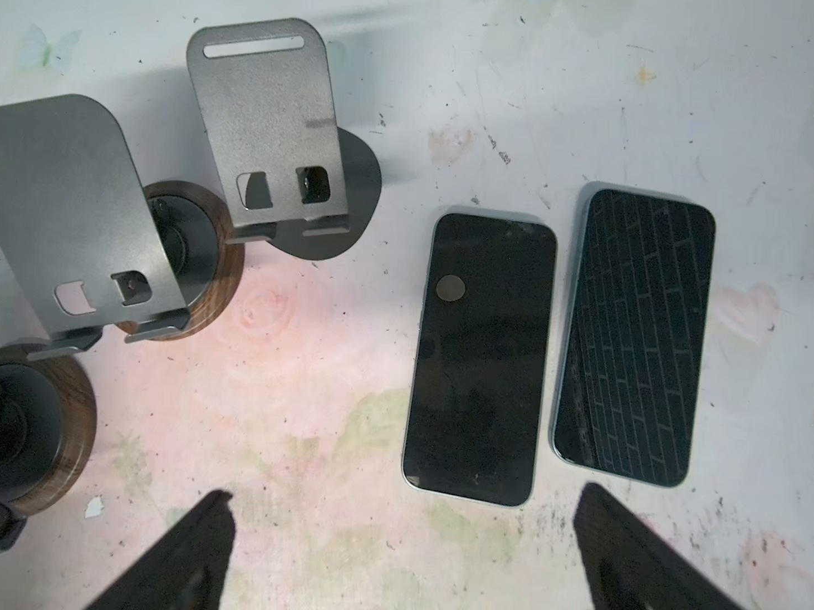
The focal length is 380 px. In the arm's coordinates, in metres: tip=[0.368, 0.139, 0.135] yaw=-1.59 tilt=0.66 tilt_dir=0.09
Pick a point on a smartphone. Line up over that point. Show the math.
Smartphone: at (636, 340)
Where the gripper would land: (412, 430)
Gap right in the image ≈ 0.123 m
Gap up in the image ≈ 0.045 m
Image right, in the arm's axes = (cos(yaw), sin(yaw)) = (cos(-1.59), sin(-1.59)) = (-0.019, -1.000)
Image up, in the arm's axes = (-sin(yaw), cos(yaw)) = (1.000, -0.019)
Move = gap right · image right + gap up · image up = 0.123 · (-0.019, -1.000) + 0.045 · (1.000, -0.019) = (0.043, -0.124) m
Goal = tip + move = (0.368, 0.139) + (0.043, -0.124) = (0.411, 0.015) m
Distance to move = √(0.043² + (-0.124)²) = 0.131 m
Lined up before moving (within 0.02 m)? 0.131 ≥ 0.02, so no
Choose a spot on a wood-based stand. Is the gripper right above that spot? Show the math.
Wood-based stand: at (74, 404)
Where the gripper would land: (412, 430)
Gap right in the image ≈ -0.196 m
Gap up in the image ≈ 0.013 m
Image right, in the arm's axes = (cos(yaw), sin(yaw)) = (cos(-1.59), sin(-1.59)) = (-0.019, -1.000)
Image up, in the arm's axes = (-sin(yaw), cos(yaw)) = (1.000, -0.019)
Move = gap right · image right + gap up · image up = -0.196 · (-0.019, -1.000) + 0.013 · (1.000, -0.019) = (0.017, 0.196) m
Goal = tip + move = (0.368, 0.139) + (0.017, 0.196) = (0.385, 0.335) m
Distance to move = √(0.017² + 0.196²) = 0.197 m
Lined up (within 0.02 m)? 0.197 ≥ 0.02, so no
